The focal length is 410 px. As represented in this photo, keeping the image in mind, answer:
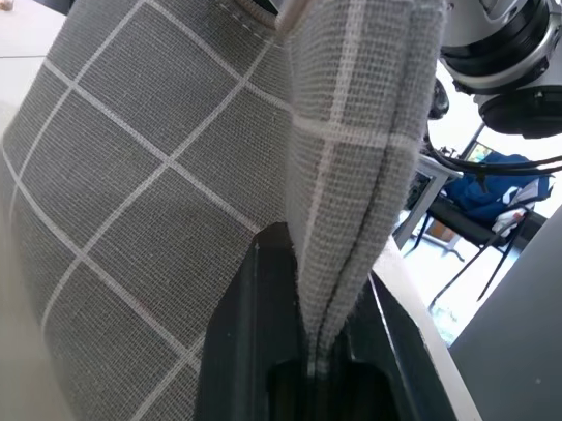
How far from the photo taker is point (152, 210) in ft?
0.36

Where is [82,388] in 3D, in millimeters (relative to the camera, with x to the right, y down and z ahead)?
(-51, 46, 103)

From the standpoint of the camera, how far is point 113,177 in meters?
0.12

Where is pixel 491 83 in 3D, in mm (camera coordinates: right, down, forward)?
(138, -84, 270)

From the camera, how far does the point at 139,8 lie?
0.413 ft

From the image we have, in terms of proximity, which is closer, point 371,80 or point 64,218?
point 371,80

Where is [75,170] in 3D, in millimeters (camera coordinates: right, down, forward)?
(-64, -13, 124)

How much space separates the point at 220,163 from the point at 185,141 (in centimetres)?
1.3

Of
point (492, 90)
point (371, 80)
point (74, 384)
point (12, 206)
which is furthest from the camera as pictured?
point (492, 90)

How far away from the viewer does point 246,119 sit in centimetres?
11.6

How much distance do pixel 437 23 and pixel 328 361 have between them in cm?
5.5

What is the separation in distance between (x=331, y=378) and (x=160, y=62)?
0.10m

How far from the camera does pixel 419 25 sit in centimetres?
6.3

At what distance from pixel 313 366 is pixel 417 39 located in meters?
0.05

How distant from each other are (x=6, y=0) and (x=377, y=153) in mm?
685

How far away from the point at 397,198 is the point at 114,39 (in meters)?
0.11

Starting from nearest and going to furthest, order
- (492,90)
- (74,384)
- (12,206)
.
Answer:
(74,384) → (12,206) → (492,90)

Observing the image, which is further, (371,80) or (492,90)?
(492,90)

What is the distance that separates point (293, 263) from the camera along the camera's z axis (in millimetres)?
70

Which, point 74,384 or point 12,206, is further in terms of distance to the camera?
point 12,206

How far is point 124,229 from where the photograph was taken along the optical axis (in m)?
0.11

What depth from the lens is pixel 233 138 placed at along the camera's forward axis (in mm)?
115

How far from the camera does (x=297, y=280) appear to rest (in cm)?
6.5
